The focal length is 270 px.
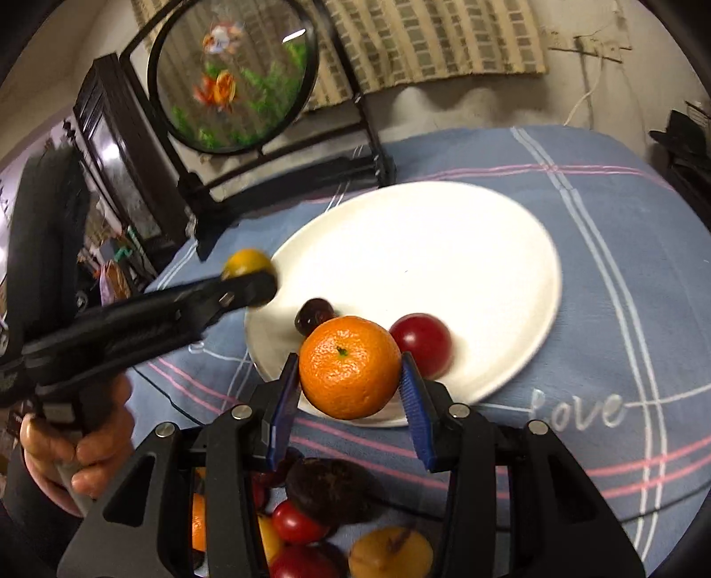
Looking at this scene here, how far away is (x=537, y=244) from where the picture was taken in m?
0.17

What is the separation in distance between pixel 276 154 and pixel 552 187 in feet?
1.20

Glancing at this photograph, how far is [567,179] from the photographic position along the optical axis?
0.22m

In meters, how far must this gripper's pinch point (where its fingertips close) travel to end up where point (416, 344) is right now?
0.03

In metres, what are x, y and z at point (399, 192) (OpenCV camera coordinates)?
(0.052, -0.108, 0.286)

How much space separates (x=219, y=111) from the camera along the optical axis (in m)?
0.31

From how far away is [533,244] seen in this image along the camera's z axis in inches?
6.77

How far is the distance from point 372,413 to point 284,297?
6.80 inches

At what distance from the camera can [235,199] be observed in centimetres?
43.1

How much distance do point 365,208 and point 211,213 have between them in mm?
332

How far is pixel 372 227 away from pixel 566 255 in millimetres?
195

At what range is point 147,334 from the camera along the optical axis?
2.97 inches

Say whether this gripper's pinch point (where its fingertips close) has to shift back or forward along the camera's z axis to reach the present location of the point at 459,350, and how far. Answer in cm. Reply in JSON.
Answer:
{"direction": "forward", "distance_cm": 3.3}

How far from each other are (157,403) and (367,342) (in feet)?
0.88

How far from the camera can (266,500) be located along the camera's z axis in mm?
133

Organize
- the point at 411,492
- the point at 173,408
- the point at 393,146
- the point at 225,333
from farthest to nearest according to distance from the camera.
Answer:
the point at 393,146, the point at 225,333, the point at 173,408, the point at 411,492

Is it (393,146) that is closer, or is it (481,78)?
(393,146)

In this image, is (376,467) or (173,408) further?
(173,408)

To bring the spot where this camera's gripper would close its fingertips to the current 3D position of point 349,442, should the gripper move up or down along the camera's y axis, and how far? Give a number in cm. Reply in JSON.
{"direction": "down", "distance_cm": 5.8}

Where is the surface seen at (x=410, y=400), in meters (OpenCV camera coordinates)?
(0.021, 0.040, 0.091)

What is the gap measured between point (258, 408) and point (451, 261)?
0.20 meters

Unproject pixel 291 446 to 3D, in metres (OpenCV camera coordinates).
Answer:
(-0.040, 0.104, 0.157)

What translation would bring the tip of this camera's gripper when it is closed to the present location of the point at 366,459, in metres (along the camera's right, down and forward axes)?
(0.007, 0.063, 0.010)

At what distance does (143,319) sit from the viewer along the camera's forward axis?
7.3 cm

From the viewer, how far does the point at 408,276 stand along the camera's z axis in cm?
23.0

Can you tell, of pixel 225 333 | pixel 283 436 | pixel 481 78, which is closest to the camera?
pixel 283 436

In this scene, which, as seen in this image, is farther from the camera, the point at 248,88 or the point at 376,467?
the point at 248,88
